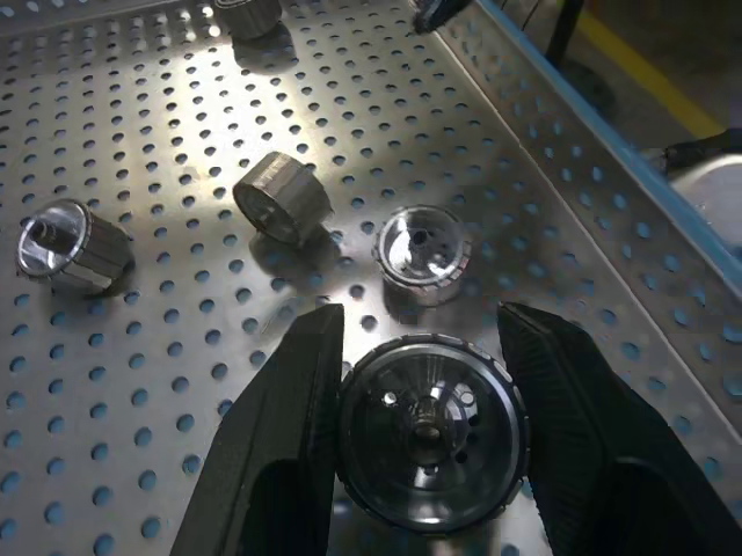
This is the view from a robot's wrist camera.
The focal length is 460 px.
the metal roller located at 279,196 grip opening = 3.5 cm
